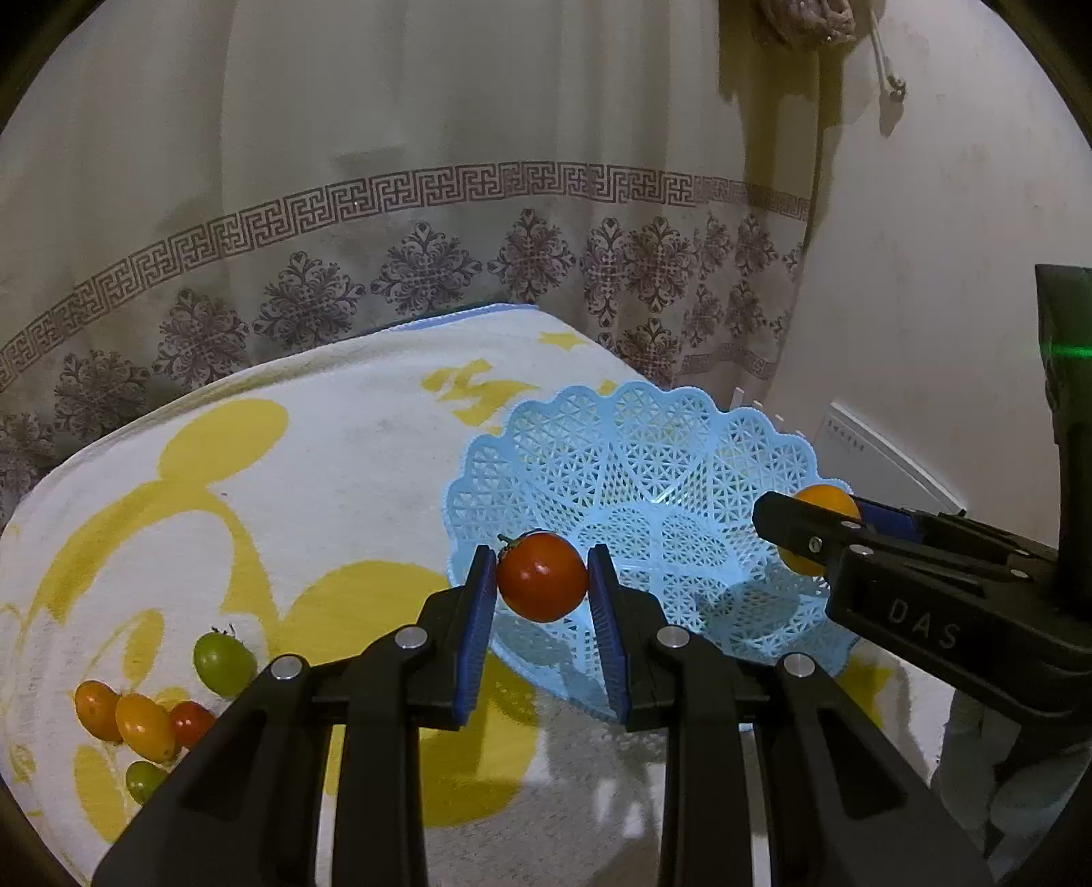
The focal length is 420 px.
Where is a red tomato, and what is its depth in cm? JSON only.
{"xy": [541, 575], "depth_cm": 11.4}
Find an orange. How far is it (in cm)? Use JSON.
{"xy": [822, 498], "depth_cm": 13.6}
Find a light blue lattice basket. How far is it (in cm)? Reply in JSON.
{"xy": [635, 478], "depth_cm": 26.8}
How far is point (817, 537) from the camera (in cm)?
11.4
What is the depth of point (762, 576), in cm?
20.7
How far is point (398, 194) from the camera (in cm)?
41.1
